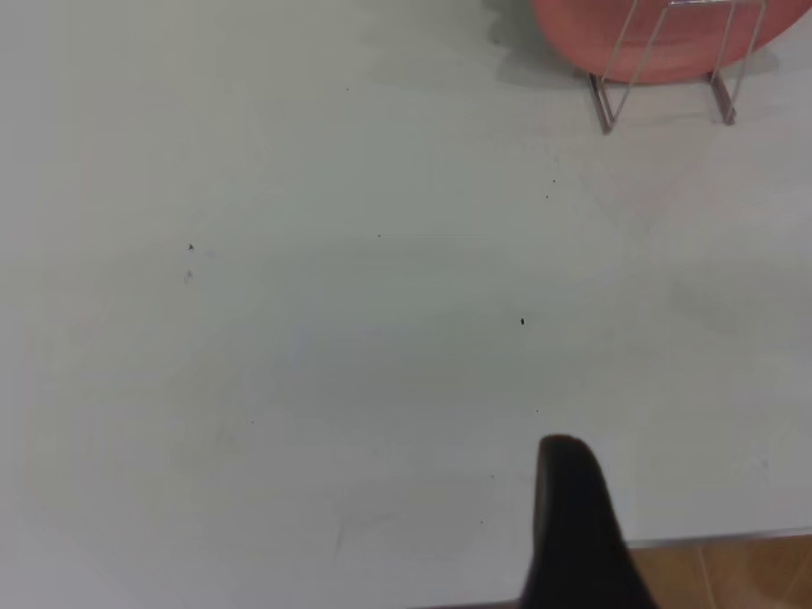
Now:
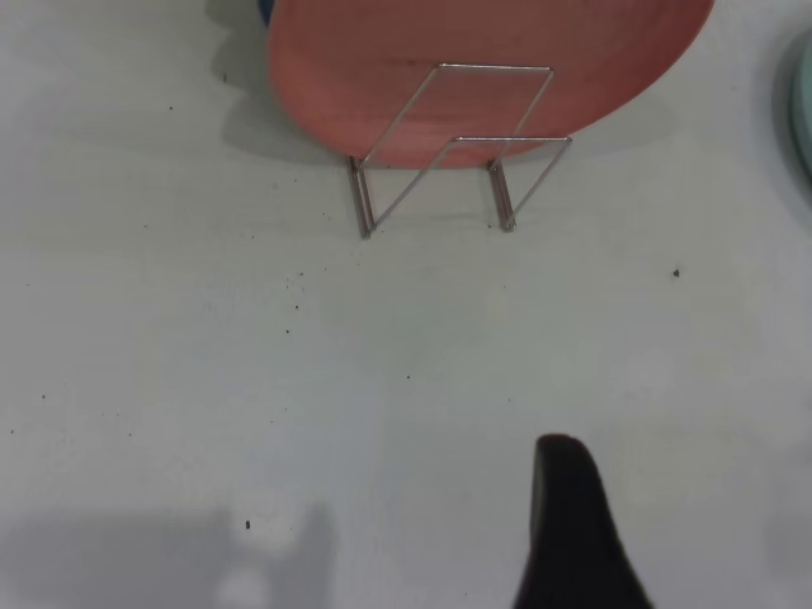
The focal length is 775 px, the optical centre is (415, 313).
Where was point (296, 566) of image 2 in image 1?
[569, 343]
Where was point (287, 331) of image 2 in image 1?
[550, 196]
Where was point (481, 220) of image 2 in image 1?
[701, 116]
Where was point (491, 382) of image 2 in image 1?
[720, 224]
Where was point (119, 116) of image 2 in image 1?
[427, 70]
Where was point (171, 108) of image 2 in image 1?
[461, 63]
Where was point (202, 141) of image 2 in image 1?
[482, 81]
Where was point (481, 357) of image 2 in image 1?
[710, 207]
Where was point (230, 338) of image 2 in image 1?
[509, 199]
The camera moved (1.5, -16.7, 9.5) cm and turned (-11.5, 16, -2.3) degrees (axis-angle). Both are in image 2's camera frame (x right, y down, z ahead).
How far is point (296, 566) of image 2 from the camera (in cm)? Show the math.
In image 1: (569, 343)
Lens distortion: small
With the camera's turn undone = (569, 343) rotated by (11.5, -16, 2.3) degrees = (352, 188)
Shift in y = 188 - 566 = -378 px
Pixels from centre = 188 - 313 = -125 px
Depth = (focal length * move down - pixels from centre * move ahead) / shift = (775 * (-16.7) - (-125) * 9.5) / (-378) = (-12942.5 - (-1187.5)) / (-378) = -11755 / (-378) = 31.1 cm
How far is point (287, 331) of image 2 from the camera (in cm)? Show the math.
In image 1: (550, 196)
Lens distortion: small
With the camera's turn undone = (550, 196) rotated by (11.5, -16, 2.3) degrees = (341, 32)
Shift in y = 32 - 331 = -299 px
Pixels from centre = 32 - 313 = -281 px
Depth = (focal length * move down - pixels from centre * move ahead) / shift = (775 * (-16.7) - (-281) * 9.5) / (-299) = (-12942.5 - (-2669.5)) / (-299) = -10273 / (-299) = 34.4 cm
